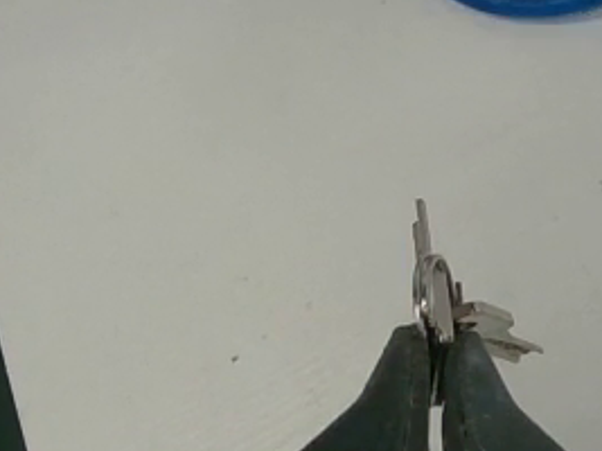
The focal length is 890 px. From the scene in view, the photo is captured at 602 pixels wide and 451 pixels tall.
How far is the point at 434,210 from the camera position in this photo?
374 mm

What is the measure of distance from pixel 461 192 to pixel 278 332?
0.097 meters

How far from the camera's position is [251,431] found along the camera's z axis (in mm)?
359

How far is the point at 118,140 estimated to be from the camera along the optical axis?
17.47 inches

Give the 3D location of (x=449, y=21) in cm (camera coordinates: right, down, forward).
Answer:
(7.0, -9.6, 41.3)

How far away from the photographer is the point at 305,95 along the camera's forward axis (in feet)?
1.381

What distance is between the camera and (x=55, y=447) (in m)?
0.384

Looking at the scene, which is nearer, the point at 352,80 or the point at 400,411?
the point at 400,411

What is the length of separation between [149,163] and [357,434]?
0.347 m

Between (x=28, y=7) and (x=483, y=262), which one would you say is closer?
(x=483, y=262)

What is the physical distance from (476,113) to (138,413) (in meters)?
0.193

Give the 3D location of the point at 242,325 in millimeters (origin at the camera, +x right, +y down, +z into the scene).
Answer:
(-24, 42, 380)

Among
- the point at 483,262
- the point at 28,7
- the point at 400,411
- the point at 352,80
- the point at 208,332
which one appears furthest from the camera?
the point at 28,7

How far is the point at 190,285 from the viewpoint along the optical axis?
39.6 cm

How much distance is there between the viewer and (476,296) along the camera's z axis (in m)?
0.351

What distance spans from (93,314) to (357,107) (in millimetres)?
149

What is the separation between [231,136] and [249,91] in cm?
2.5

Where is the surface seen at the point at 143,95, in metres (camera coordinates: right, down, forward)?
(-0.075, -0.063, 0.451)

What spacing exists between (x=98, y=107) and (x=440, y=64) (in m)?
0.172

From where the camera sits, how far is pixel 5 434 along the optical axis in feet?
1.348

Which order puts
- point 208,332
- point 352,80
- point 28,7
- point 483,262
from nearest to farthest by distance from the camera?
point 483,262, point 208,332, point 352,80, point 28,7

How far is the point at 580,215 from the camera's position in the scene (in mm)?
352

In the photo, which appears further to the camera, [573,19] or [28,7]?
[28,7]
